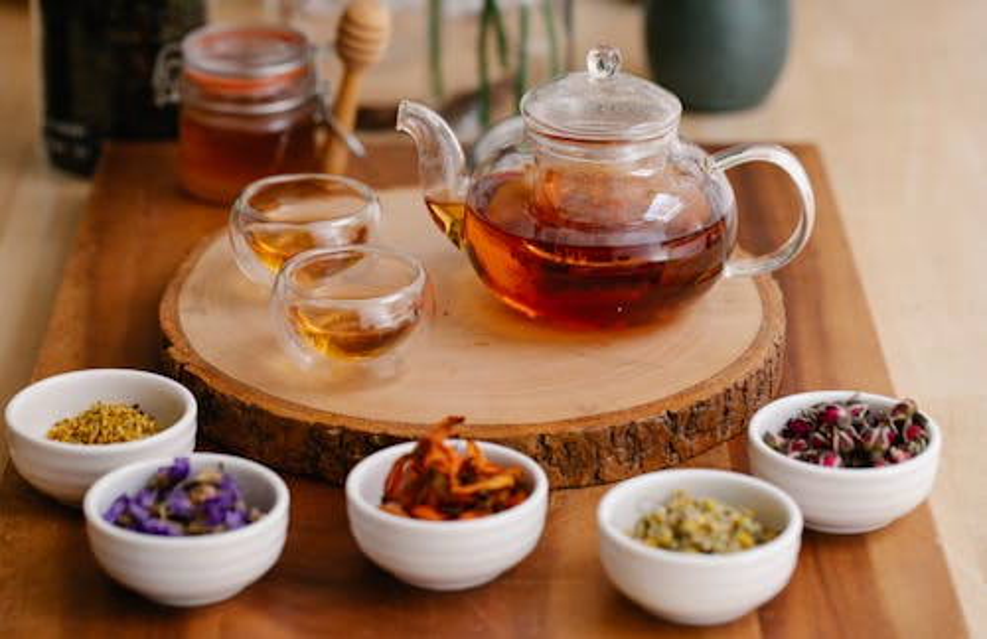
What's the depth to the teapot lid at column 601, row 103 (centimeters)? Roughly is fine. Spell it out.
one hundred thirty-one centimetres
what depth is the glass honey jar at column 243, row 107 at
I need it in centimeters. Roughly is fine. Spell it out.
one hundred fifty-six centimetres
Tell me the distance from the viewpoint to the glass teapot at column 595, row 200. I need it in centimeters. Roughly is fine. Spell it out.
one hundred thirty-one centimetres
Tell me how far into the scene the double-walled glass cup at column 350, row 306 sits, measured from the camera. I need it in centimeters. Roughly is fine. Spell it out.
one hundred twenty-nine centimetres
Let me know the depth of the wooden tree slice at column 474, row 373. I need it in centimeters. Roughly is fine. Spell it out.
one hundred thirty-one centimetres
